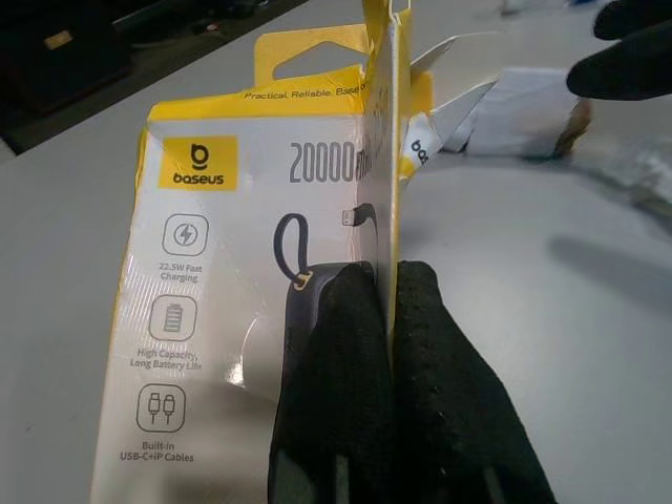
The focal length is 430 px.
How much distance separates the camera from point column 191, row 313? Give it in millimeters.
117 millimeters
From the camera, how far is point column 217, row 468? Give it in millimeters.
106 millimeters
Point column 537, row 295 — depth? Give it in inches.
8.2 inches
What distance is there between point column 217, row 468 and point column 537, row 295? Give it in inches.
6.5 inches
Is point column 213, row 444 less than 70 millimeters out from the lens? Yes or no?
no
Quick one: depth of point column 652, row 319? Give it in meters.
0.185 meters
